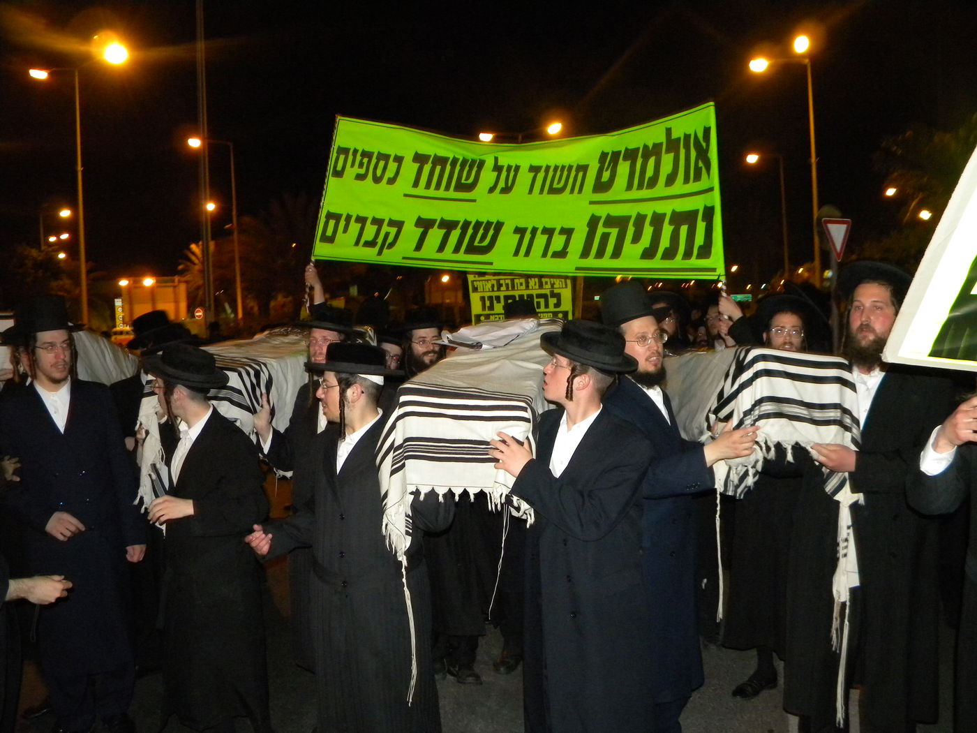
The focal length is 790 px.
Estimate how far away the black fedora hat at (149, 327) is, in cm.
440.0
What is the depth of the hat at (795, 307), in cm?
342.0
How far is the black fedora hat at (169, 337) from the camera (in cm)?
420.0
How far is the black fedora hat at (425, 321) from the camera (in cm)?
402.0
